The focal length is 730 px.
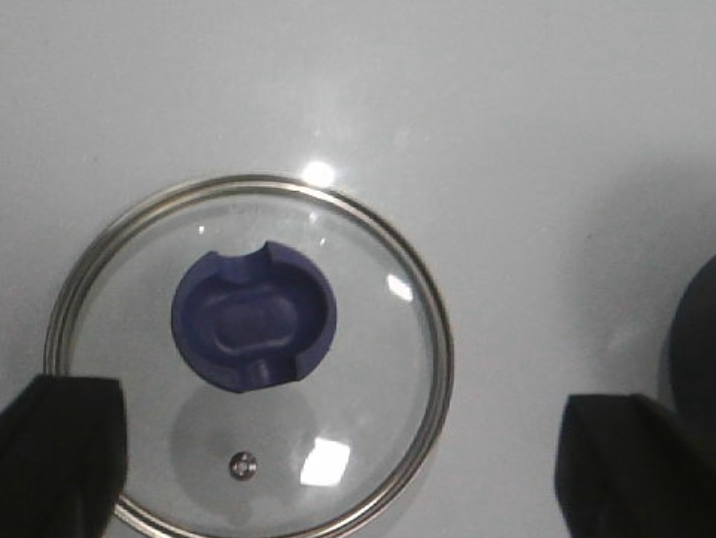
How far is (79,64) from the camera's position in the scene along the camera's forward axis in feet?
1.201

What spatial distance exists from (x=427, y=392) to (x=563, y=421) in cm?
21.8

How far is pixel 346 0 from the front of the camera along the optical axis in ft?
1.310

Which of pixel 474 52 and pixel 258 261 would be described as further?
pixel 474 52

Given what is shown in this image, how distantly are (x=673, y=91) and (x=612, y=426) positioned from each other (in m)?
0.348

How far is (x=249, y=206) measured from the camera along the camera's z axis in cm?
34.7

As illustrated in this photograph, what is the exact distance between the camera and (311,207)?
1.149 ft

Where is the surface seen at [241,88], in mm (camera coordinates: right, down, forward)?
(-59, -91, 370)

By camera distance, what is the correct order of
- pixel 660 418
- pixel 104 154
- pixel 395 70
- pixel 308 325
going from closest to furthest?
1. pixel 660 418
2. pixel 308 325
3. pixel 104 154
4. pixel 395 70

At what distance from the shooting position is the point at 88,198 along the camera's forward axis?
33.9 centimetres

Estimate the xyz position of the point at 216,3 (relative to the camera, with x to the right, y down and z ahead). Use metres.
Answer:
(-0.075, -0.140, 0.389)

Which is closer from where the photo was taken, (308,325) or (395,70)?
(308,325)

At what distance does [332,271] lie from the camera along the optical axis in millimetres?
340

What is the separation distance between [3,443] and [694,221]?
13.73 inches

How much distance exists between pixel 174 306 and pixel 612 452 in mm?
201

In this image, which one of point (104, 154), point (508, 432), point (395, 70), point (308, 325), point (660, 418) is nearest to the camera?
point (660, 418)

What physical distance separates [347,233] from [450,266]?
0.167 feet

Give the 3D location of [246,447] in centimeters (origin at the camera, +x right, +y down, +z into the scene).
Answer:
(-4.7, 7.5, 30.8)

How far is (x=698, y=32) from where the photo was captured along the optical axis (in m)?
0.415

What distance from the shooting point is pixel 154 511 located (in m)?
0.295

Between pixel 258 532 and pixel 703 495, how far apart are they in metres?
0.242

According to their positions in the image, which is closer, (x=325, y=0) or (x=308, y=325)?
(x=308, y=325)

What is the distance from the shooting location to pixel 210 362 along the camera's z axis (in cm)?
26.0
